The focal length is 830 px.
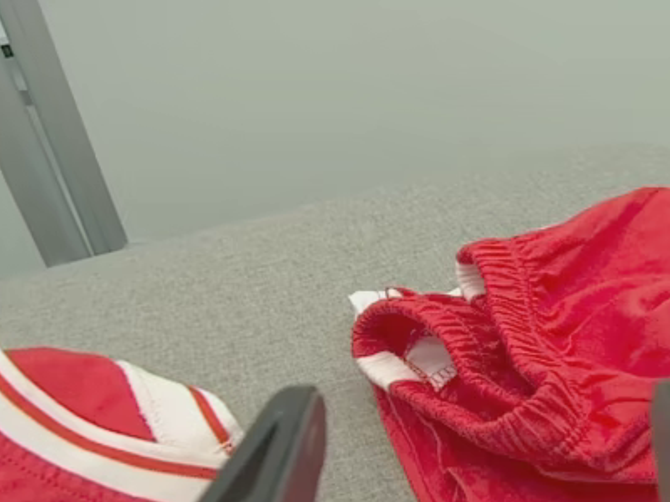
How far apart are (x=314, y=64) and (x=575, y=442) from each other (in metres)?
0.595

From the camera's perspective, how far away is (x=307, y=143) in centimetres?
77.9

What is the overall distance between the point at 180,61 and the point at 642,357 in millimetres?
580

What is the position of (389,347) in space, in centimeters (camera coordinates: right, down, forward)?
(1.9, 3.5, 29.4)

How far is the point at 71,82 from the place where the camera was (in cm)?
72.7

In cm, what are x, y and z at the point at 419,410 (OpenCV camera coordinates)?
(2.8, 5.4, 27.0)

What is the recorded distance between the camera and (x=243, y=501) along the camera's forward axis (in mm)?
87

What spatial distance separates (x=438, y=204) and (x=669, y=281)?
0.201 metres

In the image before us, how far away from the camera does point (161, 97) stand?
742 mm

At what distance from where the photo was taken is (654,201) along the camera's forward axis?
1.071 feet

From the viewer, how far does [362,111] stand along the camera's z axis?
2.548 feet

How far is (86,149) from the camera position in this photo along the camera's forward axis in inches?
29.50

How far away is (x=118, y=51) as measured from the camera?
0.723m

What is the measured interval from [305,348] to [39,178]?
48.5 cm

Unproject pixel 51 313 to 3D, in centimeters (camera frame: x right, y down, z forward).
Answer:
(-13.3, 3.1, 40.9)

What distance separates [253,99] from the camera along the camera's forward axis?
75.7 centimetres

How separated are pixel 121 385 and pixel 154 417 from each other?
0.055 feet

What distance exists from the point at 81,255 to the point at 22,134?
11.6 centimetres
